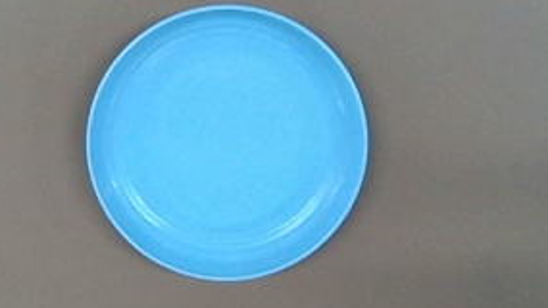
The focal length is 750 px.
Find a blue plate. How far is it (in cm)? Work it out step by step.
Position in the image: (225, 122)
Endpoints: (87, 143), (366, 143)
Size in pixels = 366 - 87 = 279 px
True size ≈ 19.8 cm
Distance from the camera = focal length · true size / size in pixels = 750 · 19.8 / 279 = 53.2 cm
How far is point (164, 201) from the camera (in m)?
0.550
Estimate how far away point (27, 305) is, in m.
0.581
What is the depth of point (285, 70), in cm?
52.4
